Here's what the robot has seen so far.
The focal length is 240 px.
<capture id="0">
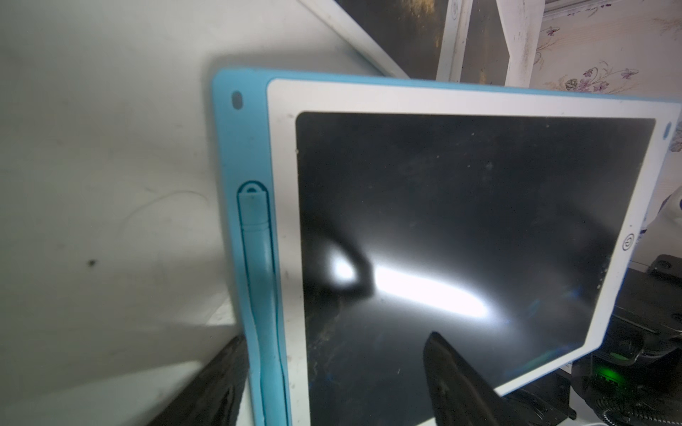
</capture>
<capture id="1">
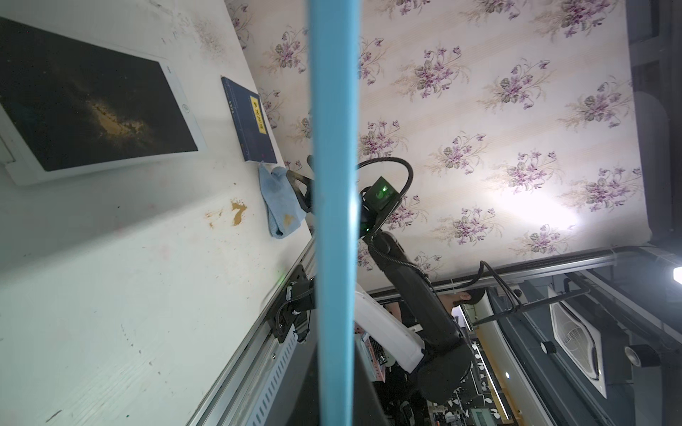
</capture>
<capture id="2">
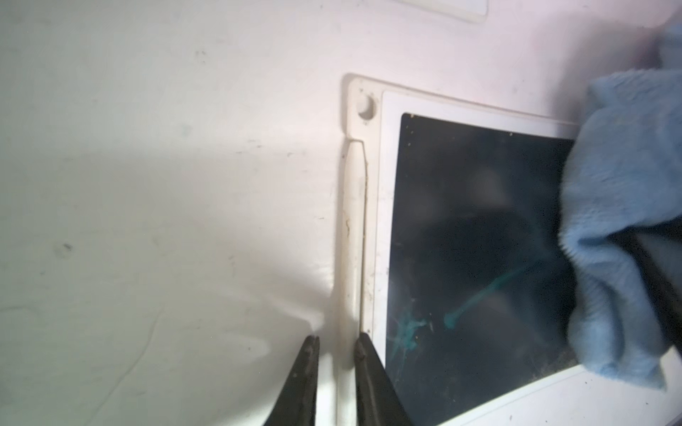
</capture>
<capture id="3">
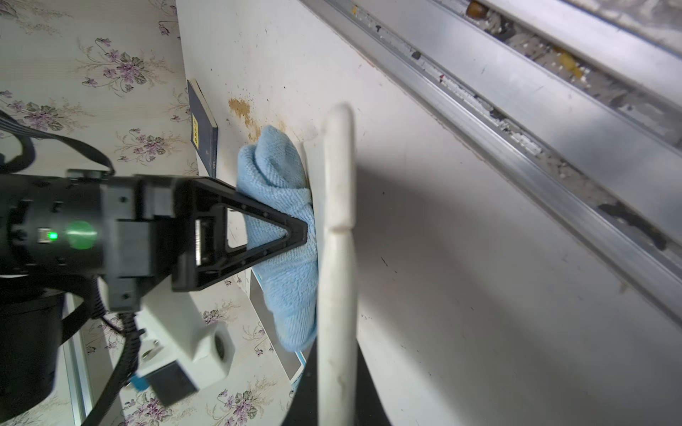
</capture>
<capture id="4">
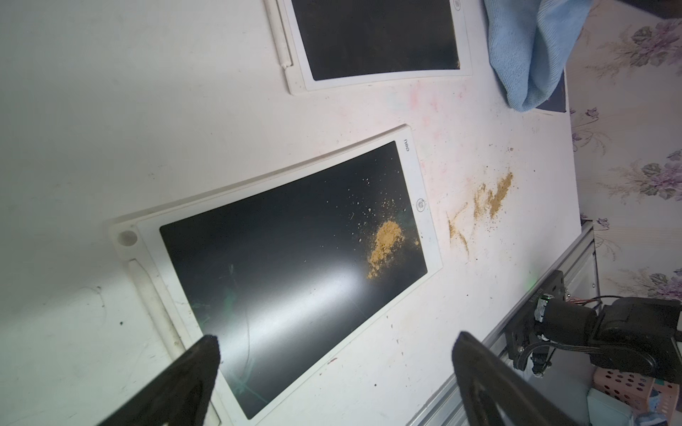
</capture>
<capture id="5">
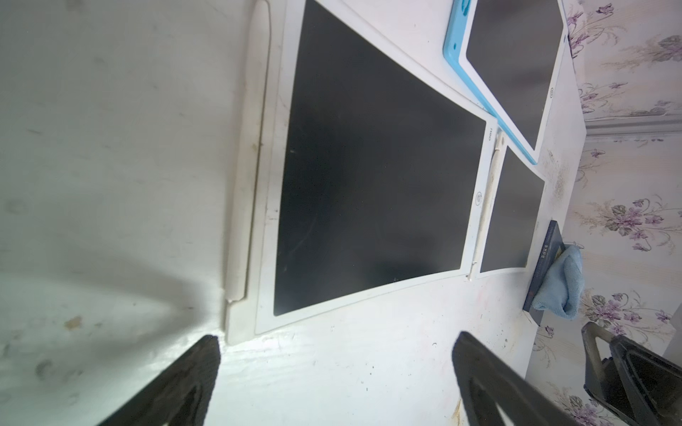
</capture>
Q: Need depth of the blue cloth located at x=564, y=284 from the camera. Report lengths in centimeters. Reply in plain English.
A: The camera is 46.0 cm from the blue cloth located at x=564, y=284.
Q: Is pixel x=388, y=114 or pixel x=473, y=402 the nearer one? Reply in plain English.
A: The nearer one is pixel x=473, y=402.
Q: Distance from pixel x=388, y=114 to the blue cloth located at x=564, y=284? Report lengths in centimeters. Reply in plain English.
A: Around 54.5 cm.
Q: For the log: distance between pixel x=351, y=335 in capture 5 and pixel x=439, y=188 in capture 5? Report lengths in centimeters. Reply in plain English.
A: ~13.1 cm
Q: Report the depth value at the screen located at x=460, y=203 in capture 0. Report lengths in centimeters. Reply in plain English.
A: I'd estimate 11.0 cm.
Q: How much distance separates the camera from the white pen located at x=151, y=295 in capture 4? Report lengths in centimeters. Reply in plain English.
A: Its depth is about 14.5 cm.
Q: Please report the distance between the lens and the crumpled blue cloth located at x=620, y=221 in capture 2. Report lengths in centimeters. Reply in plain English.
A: Close to 11.4 cm.
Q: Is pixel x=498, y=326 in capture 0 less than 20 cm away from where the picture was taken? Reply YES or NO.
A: YES.
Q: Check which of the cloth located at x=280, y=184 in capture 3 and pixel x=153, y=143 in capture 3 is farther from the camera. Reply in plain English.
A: Pixel x=153, y=143 in capture 3 is the more distant one.
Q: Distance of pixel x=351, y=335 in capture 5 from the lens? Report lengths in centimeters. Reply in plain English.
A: Roughly 16.5 cm.
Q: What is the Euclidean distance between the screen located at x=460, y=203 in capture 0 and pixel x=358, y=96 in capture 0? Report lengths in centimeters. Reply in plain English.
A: Looks like 6.7 cm.
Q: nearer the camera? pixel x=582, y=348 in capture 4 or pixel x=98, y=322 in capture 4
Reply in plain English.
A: Looks like pixel x=98, y=322 in capture 4.
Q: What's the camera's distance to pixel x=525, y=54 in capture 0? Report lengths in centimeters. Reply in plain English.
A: The depth is 41.6 cm.
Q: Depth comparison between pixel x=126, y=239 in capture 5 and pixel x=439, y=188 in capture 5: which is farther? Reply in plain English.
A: Pixel x=439, y=188 in capture 5 lies farther out.
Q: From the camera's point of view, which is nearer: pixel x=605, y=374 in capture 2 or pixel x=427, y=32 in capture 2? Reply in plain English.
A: Should be pixel x=427, y=32 in capture 2.
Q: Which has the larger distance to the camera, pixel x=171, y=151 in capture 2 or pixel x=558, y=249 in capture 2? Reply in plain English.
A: The farther one is pixel x=558, y=249 in capture 2.
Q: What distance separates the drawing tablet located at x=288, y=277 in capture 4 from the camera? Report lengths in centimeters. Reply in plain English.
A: Depth: 18.8 cm.
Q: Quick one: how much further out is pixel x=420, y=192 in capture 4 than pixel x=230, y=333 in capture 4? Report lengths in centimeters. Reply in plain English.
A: by 9.3 cm
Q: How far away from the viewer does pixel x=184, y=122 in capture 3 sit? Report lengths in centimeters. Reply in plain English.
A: Maybe 73.0 cm.
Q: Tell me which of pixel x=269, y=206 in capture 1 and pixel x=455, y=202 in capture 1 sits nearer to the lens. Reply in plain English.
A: Pixel x=269, y=206 in capture 1 is the nearer one.
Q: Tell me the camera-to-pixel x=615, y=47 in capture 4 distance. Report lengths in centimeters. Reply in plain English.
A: Roughly 46.2 cm from the viewpoint.
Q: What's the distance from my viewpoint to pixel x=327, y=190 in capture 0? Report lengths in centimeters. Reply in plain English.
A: Somewhere near 8.2 cm.
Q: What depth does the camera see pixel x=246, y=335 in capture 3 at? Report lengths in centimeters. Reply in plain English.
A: 71.8 cm or so.
